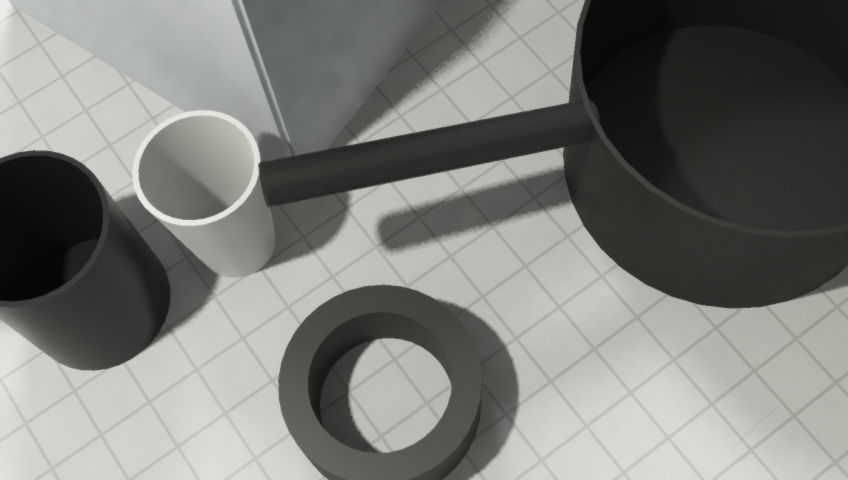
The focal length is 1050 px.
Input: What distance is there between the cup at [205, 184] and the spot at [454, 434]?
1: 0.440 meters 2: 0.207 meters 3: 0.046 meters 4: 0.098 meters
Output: 2
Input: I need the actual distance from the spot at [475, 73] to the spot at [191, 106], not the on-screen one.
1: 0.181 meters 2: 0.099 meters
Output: 1
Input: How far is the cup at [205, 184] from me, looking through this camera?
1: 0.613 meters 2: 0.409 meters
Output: 1
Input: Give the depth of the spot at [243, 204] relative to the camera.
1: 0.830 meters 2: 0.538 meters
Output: 2
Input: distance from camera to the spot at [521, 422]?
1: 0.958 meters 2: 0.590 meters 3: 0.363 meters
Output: 2
